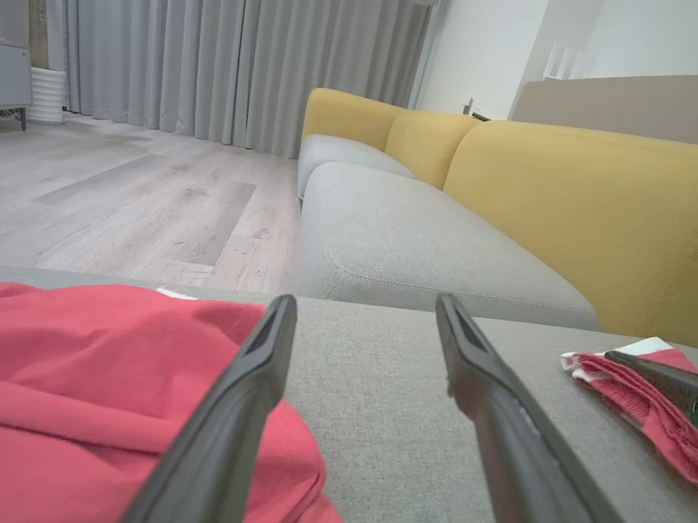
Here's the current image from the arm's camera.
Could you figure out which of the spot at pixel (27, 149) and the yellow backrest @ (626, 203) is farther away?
The spot at pixel (27, 149).
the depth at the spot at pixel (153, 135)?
297.7 cm.
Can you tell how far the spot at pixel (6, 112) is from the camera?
234.5 cm.
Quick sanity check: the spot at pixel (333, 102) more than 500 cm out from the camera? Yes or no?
No.
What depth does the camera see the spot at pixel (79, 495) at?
12.1 cm.
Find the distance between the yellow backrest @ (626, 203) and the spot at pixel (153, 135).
326.0 cm.
